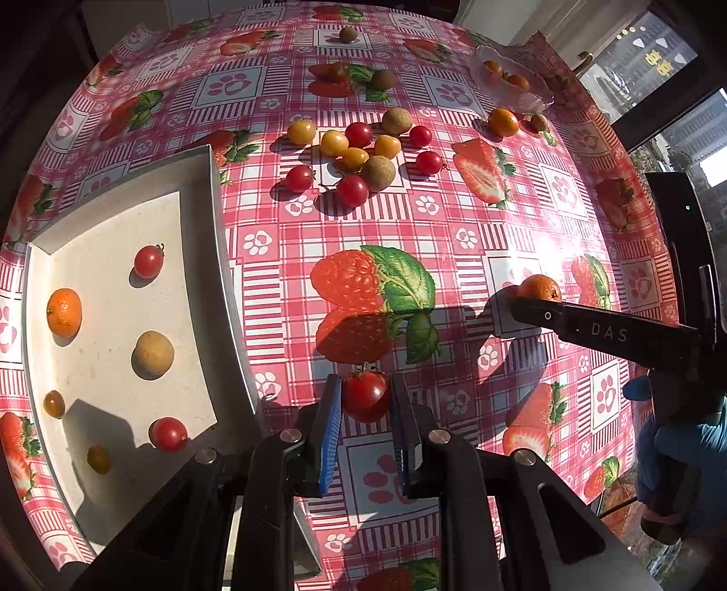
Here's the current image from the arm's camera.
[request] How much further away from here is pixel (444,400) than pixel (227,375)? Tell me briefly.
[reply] Something like 1.0 inches.
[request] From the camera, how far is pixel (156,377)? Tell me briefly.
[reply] Looks like 5.7 inches.
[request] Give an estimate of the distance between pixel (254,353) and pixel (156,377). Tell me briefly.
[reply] Approximately 2.9 inches.
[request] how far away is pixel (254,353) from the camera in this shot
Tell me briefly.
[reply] 6.5 inches or so.
